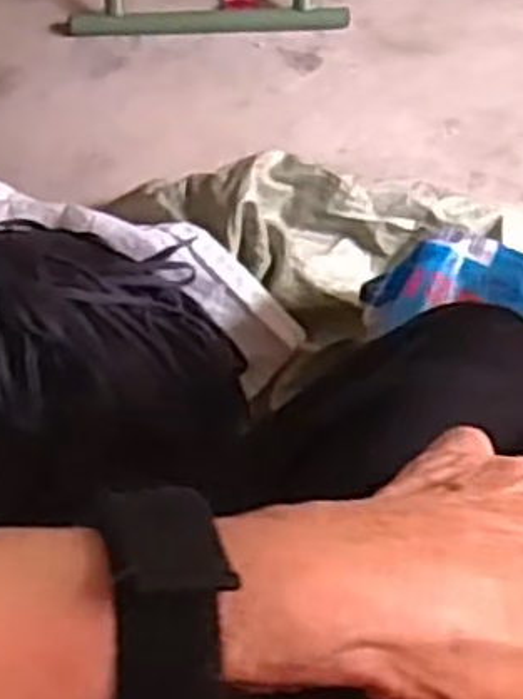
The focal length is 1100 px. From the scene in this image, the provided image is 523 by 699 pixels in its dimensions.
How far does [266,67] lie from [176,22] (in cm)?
11.8

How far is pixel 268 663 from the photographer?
225mm

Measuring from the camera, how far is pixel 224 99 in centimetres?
116.2

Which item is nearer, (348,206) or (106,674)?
(106,674)

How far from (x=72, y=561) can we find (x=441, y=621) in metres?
0.077

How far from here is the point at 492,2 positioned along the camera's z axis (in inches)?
49.40

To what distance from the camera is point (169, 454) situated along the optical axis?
83.5 cm

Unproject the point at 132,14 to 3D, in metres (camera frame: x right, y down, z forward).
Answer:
(-0.143, -0.371, 1.199)

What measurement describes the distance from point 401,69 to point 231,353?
1.519 feet

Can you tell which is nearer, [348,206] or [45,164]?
[348,206]

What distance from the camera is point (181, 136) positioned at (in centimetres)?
114.0

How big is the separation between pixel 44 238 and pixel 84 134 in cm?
23.8

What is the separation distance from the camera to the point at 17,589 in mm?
217

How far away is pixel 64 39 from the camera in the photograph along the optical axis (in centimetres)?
118.9

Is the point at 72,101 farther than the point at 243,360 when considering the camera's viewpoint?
Yes

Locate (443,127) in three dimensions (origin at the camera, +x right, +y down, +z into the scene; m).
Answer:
(0.193, -0.234, 1.141)

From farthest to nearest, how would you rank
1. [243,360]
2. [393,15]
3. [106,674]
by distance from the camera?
[393,15] → [243,360] → [106,674]

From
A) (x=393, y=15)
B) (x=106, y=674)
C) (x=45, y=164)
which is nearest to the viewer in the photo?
(x=106, y=674)

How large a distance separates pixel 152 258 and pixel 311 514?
0.693 meters

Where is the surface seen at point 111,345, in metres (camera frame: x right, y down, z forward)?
(-0.112, -0.004, 0.836)

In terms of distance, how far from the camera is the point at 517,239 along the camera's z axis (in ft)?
3.152

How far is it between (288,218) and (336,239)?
0.049 m

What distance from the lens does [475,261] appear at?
80.0 centimetres
